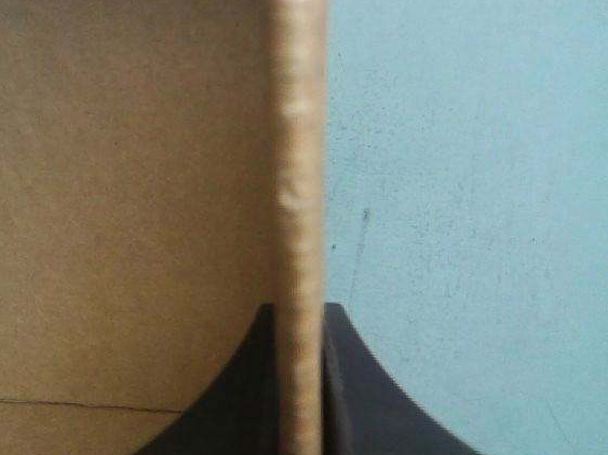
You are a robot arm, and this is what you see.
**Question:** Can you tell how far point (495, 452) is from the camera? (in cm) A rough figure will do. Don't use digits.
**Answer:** Thirty-nine centimetres.

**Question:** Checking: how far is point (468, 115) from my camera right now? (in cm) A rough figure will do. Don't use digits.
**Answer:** Forty-five centimetres.

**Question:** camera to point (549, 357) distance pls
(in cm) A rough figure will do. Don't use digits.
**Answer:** Forty-one centimetres.

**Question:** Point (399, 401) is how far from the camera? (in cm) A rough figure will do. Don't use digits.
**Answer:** Eight centimetres.

